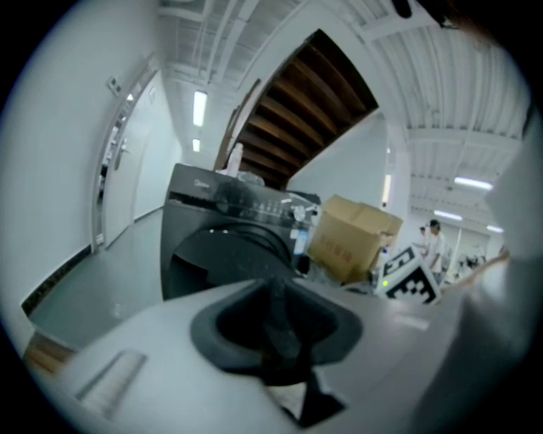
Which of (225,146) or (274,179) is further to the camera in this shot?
(274,179)

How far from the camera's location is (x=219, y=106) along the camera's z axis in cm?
181.9

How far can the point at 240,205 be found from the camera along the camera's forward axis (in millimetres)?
415

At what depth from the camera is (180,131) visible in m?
2.562

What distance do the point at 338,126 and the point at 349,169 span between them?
0.701 m

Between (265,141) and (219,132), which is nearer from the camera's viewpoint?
(265,141)

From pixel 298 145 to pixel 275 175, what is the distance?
2.696ft

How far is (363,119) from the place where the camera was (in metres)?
1.255

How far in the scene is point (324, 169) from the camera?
1873 millimetres

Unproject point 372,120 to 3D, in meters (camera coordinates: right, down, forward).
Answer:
(1.384, -1.337, 1.226)

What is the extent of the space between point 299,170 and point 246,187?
2091mm

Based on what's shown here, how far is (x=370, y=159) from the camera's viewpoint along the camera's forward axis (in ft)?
4.301

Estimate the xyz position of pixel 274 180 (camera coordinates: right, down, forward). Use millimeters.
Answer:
(39, -749, 2494)

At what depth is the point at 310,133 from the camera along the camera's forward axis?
5.150 feet

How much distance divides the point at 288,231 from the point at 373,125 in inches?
78.14

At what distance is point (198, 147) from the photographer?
3.431 meters

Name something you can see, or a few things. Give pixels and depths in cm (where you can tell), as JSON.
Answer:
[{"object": "person", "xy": [434, 242]}, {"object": "machine", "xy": [220, 220], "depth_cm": 39.4}]

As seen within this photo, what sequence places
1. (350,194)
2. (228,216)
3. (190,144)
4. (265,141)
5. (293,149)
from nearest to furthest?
(228,216) → (350,194) → (265,141) → (293,149) → (190,144)
